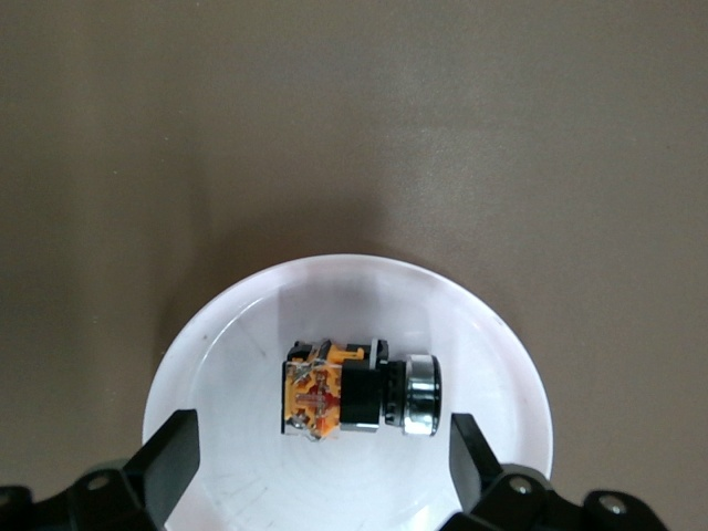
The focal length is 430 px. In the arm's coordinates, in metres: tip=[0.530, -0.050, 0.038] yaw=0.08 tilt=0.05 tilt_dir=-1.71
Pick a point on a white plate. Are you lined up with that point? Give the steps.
White plate: at (487, 332)
Going straight down, the gripper lands at: (330, 406)
Offset right in the image ≈ 0.068 m
Offset up in the image ≈ 0.026 m
Image right, in the arm's axes = (cos(yaw), sin(yaw)) = (cos(0.08), sin(0.08)) = (0.997, 0.080)
Image up, in the arm's axes = (-sin(yaw), cos(yaw)) = (-0.080, 0.997)
Move = offset right × image right + offset up × image up = 0.068 × (0.997, 0.080) + 0.026 × (-0.080, 0.997) = (0.066, 0.031) m
Target = tip + move = (0.530, -0.050) + (0.066, 0.031) = (0.596, -0.019) m
Distance to move = √(0.066² + 0.031²) = 0.073 m
Lined up (within 0.02 m)? 0.073 ≥ 0.02, so no
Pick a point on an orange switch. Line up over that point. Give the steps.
Orange switch: at (356, 387)
Going straight down, the gripper lands at: (330, 406)
Offset right in the image ≈ 0.011 m
Offset up in the image ≈ 0.009 m
Image right, in the arm's axes = (cos(yaw), sin(yaw)) = (cos(0.08), sin(0.08)) = (0.997, 0.080)
Image up, in the arm's axes = (-sin(yaw), cos(yaw)) = (-0.080, 0.997)
Move = offset right × image right + offset up × image up = 0.011 × (0.997, 0.080) + 0.009 × (-0.080, 0.997) = (0.010, 0.010) m
Target = tip + move = (0.530, -0.050) + (0.010, 0.010) = (0.540, -0.040) m
Distance to move = √(0.010² + 0.010²) = 0.014 m
Already lined up (within 0.02 m)? 0.014 < 0.02, so yes
